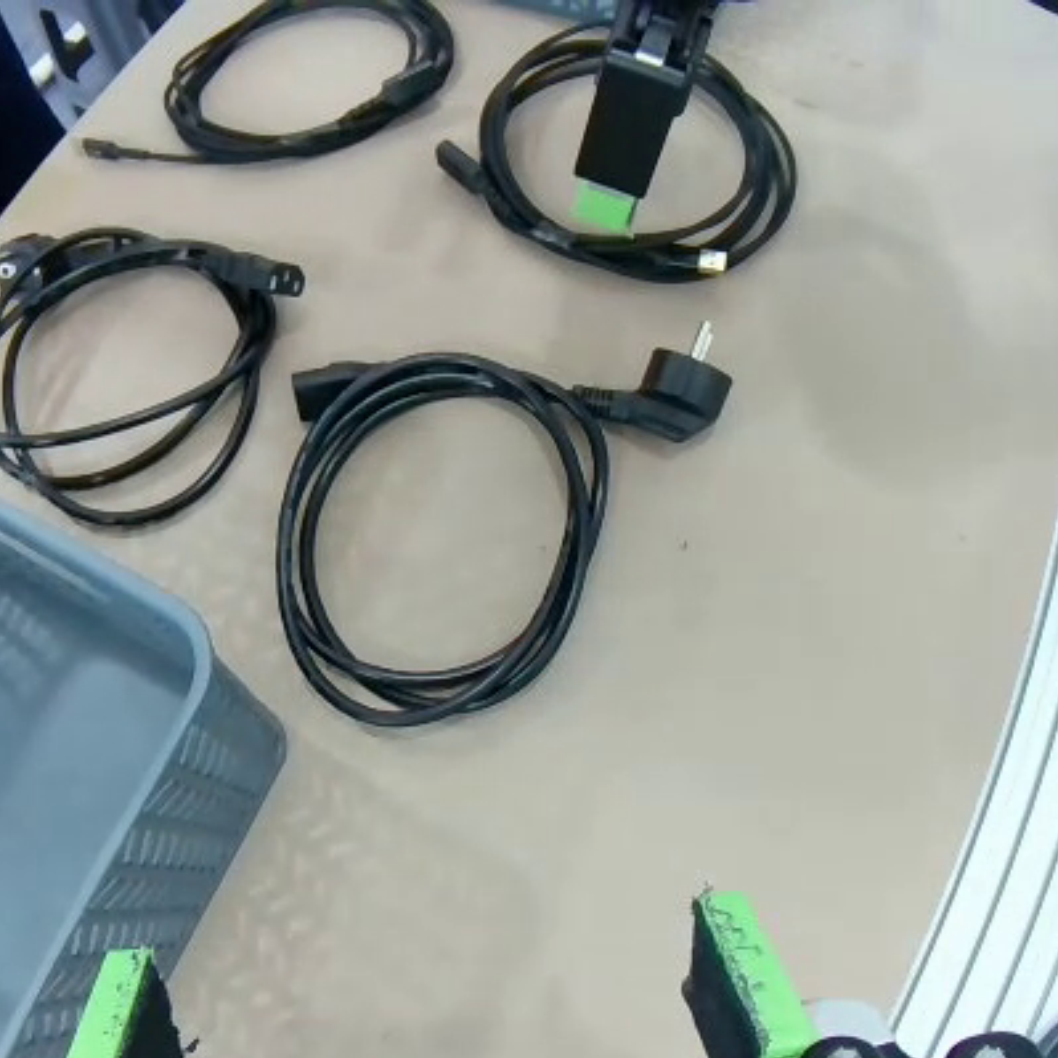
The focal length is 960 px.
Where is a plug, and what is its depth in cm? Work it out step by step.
Position in the image: (680, 396)
Opposite edges: (648, 370), (683, 441)
Apparent size = sqrt((683 - 648)^2 + (441 - 370)^2) = 79 px
True size: about 3.4 cm
Depth = focal length * true size / apparent size = 960 * 3.4 / 79 = 41.3 cm
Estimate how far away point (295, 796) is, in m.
0.39
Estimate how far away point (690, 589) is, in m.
0.39
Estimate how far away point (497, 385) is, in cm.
41.2
